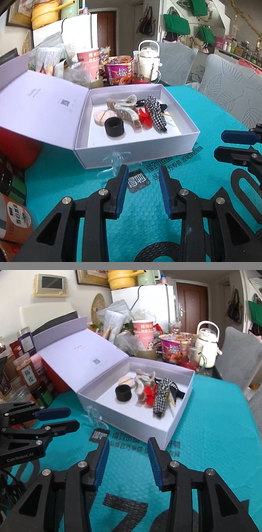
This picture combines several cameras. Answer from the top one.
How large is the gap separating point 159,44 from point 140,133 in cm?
86.4

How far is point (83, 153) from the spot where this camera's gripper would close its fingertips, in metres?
0.105

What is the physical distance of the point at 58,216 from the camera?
0.172 feet

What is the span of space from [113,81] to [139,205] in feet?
1.491

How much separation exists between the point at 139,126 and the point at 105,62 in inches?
14.14

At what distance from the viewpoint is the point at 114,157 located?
199 millimetres

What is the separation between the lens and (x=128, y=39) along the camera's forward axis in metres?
2.567

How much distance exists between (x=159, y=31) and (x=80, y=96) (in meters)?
1.884

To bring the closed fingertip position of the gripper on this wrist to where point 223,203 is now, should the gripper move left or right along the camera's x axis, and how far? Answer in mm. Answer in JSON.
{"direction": "right", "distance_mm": 46}

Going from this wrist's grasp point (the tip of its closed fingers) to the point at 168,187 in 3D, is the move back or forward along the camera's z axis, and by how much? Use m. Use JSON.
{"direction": "back", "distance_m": 0.047}

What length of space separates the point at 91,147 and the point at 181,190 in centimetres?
14.4

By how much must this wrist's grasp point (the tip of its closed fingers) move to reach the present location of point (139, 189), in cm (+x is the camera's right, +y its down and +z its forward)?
(0.1, 5.4, 5.8)

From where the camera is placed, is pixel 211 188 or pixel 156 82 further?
pixel 156 82

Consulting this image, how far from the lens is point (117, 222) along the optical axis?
0.145 m

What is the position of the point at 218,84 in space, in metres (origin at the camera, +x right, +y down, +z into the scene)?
(0.399, -0.224, 0.437)

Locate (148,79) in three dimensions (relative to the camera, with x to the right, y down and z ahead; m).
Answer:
(0.061, -0.196, 0.438)

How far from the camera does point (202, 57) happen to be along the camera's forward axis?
157.9cm

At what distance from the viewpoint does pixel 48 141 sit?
0.521 ft

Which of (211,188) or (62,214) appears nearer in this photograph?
(62,214)

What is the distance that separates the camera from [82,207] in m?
0.066

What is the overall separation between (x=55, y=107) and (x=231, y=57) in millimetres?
1757

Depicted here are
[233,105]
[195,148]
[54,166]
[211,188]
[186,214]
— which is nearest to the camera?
[186,214]

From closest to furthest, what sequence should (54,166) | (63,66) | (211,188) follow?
(211,188) → (54,166) → (63,66)

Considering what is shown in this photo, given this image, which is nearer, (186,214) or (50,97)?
(186,214)

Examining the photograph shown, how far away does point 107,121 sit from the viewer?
0.888 ft

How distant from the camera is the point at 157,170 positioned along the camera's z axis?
211 millimetres

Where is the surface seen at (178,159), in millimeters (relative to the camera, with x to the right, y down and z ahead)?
(92, 56, 225)
